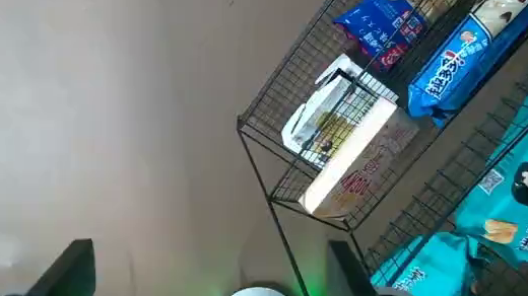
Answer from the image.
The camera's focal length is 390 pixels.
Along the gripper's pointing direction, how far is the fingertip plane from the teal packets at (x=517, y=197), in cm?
Something like 9 cm.
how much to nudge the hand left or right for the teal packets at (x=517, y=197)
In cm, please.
18 cm to the right, roughly.
